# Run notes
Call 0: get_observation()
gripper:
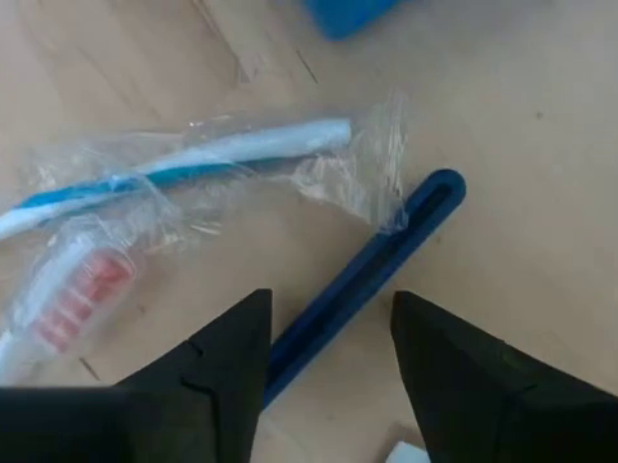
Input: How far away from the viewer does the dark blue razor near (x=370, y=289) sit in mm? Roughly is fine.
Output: approximately 106 millimetres
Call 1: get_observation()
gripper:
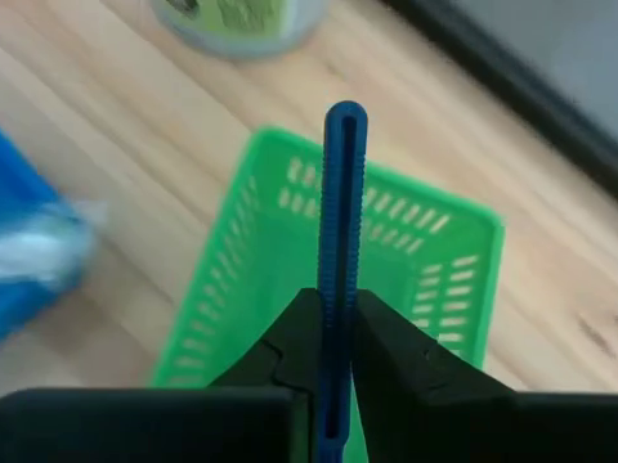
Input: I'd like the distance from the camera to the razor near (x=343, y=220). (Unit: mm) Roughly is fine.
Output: approximately 104 millimetres
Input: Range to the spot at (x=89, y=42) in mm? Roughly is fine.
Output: approximately 229 millimetres
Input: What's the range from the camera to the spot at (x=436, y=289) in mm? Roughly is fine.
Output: approximately 200 millimetres
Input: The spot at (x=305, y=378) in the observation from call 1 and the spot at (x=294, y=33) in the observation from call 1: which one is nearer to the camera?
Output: the spot at (x=305, y=378) in the observation from call 1
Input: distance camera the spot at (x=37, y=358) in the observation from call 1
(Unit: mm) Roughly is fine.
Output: approximately 181 millimetres
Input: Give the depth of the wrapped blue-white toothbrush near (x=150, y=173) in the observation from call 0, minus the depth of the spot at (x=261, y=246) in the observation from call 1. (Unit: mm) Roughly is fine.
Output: -103 millimetres
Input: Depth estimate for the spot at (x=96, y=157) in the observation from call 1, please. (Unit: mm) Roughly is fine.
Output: approximately 212 millimetres
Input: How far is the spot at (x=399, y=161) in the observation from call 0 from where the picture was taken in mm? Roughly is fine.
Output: approximately 106 millimetres
